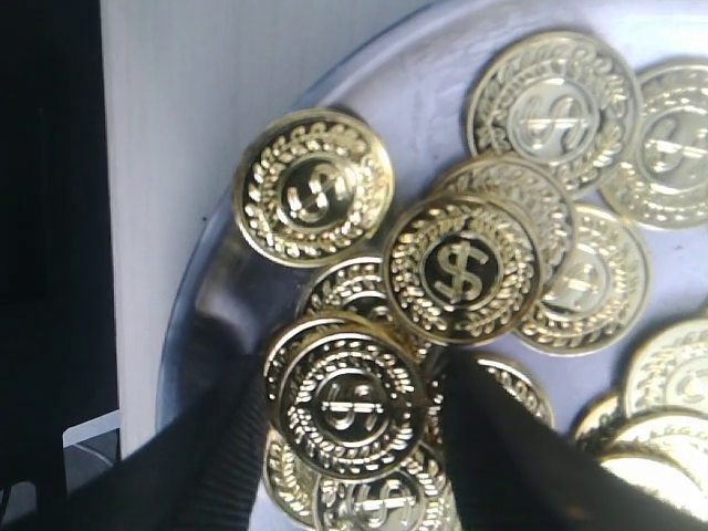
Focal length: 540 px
[request] If a cover slid in from the right edge of the image, would the dollar sign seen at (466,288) be hidden after or before the gold coin seen at (313,181)?
[reply] Before
[request] Sweeping your eyes across this photo in one direction, from which side, right or left, should you start so that the gold coin seen at (313,181) is seen before the dollar sign?
[reply] Left
[request] Printing this photo line by line beginning at the top, would the gold coin seen at (313,181) start printing earlier than the dollar sign?
[reply] Yes
[request] Which of the gold coin seen at (313,181) or the dollar sign has the larger y coordinate if y increases upward in the image?
[reply] The gold coin
